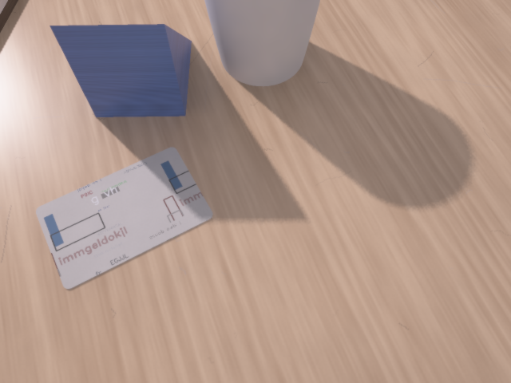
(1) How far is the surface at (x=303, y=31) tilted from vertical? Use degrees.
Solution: 7°
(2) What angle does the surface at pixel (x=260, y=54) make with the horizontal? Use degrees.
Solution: 83°
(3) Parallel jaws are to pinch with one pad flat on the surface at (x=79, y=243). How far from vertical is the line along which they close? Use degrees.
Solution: 0°
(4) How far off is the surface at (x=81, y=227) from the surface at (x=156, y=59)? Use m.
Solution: 0.100m
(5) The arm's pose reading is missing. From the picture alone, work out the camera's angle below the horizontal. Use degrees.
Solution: 62°
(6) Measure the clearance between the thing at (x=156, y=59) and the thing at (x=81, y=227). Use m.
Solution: 0.024m
